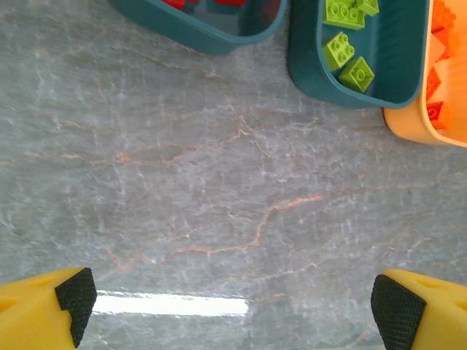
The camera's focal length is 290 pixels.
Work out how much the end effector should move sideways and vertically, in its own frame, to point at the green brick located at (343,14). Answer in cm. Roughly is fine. 14 cm to the right, 10 cm up
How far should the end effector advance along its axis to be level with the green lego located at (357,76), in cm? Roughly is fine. 30 cm
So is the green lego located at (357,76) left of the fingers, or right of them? right
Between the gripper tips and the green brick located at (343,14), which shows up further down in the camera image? the gripper tips
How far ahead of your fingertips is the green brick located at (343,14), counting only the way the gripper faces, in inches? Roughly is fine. 14 in
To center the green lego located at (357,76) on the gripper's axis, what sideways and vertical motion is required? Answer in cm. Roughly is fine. 15 cm to the right, 3 cm up
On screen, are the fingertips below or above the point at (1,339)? above
